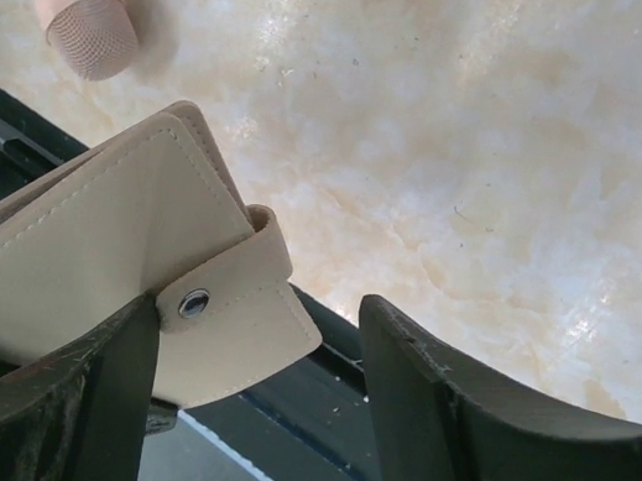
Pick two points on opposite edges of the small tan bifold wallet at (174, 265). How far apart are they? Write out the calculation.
Real size ≈ 7.9 cm
Endpoints: (3, 359), (272, 212)
Size in the image = sqrt((272 - 3)^2 + (359 - 212)^2) = 307 px
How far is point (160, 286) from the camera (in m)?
0.137
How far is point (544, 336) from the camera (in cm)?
26.0
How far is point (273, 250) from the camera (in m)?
0.145
